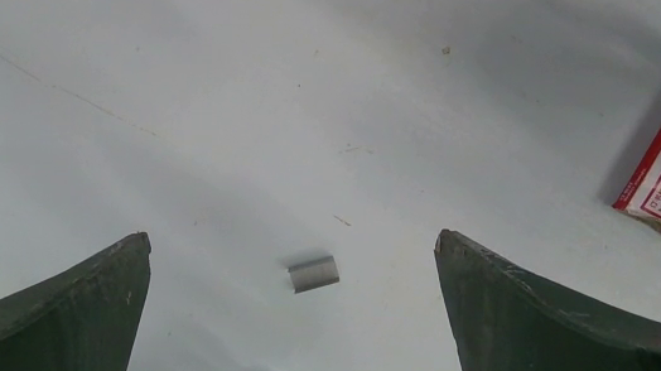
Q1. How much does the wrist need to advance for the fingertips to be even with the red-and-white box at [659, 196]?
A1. 6.3 cm

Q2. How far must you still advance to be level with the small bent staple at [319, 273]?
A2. 4.6 cm

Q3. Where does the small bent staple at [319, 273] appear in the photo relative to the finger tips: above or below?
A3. below

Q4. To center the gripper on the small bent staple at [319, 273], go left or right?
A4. right

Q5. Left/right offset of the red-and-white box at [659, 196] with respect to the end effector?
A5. right by 18.3 cm

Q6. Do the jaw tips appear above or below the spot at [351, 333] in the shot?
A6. above

